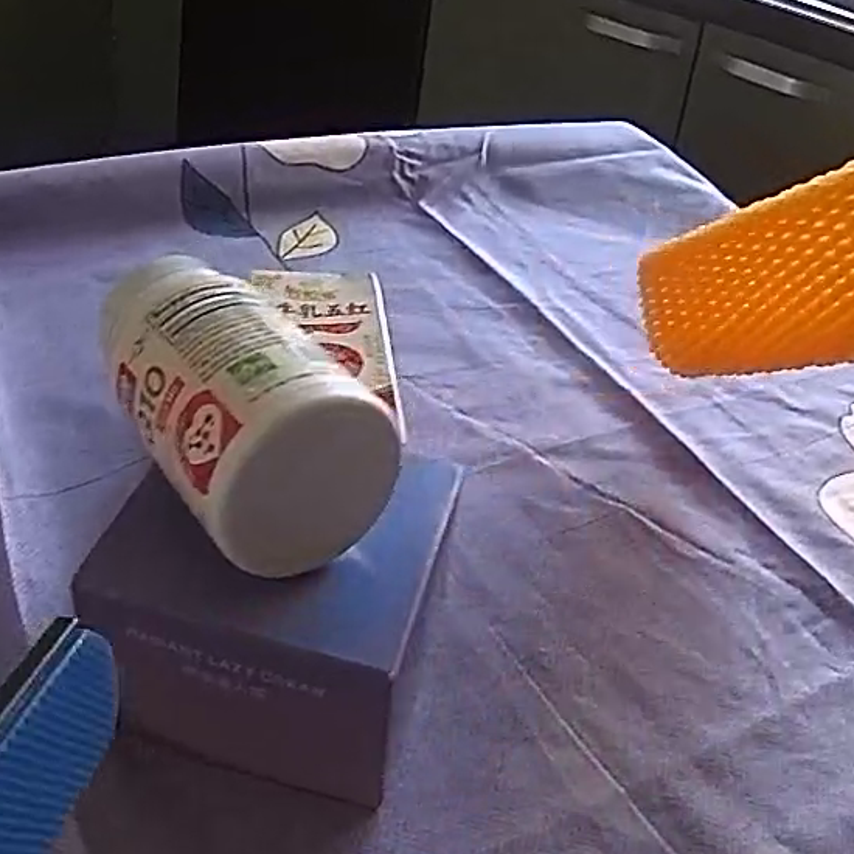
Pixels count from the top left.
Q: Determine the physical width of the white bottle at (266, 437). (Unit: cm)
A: 4.3 centimetres
